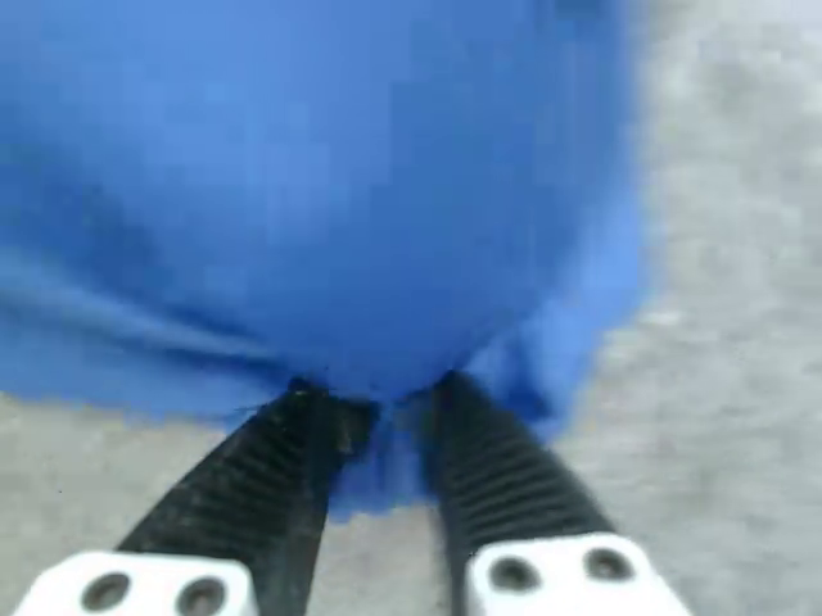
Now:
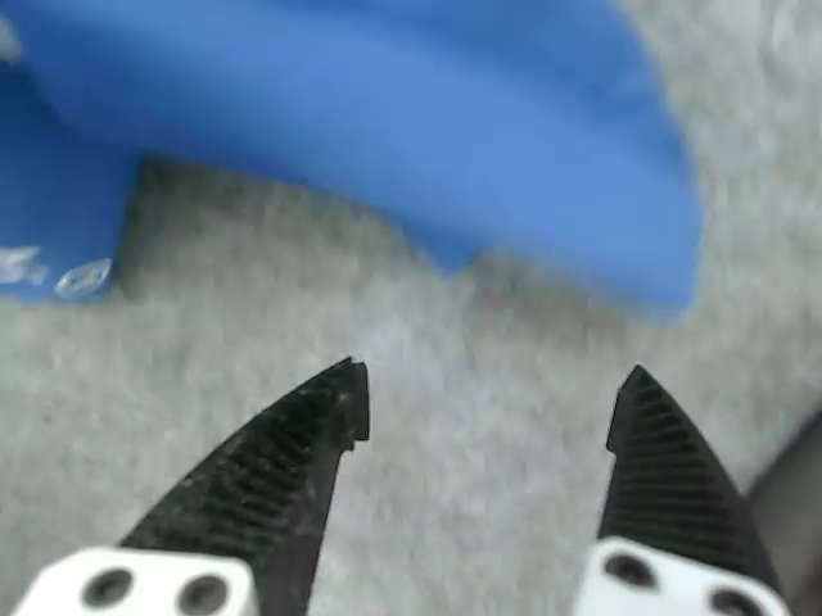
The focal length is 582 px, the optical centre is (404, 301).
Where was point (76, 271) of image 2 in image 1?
moved
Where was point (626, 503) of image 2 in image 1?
on the gripper
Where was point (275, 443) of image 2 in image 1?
on the gripper
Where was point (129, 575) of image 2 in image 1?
on the gripper
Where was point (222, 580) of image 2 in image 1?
on the gripper
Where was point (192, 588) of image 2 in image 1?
on the gripper
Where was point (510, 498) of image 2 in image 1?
out of view
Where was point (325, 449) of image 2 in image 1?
on the gripper
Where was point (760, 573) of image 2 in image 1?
on the gripper
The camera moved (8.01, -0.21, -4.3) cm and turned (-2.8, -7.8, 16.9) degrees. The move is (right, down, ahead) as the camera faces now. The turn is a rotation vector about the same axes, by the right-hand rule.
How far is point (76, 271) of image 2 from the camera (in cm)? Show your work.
In image 1: it moved, so can't triangulate
Estimated depth ≈ 15.1 cm
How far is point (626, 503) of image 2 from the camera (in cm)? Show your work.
In image 1: it moves with the camera, so can't triangulate
Estimated depth ≈ 8.9 cm
